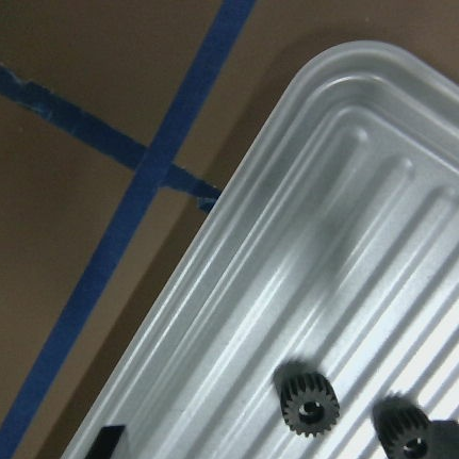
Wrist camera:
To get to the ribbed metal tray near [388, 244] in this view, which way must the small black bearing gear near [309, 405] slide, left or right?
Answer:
Right.
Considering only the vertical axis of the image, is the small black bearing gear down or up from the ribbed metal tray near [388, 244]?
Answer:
Down.
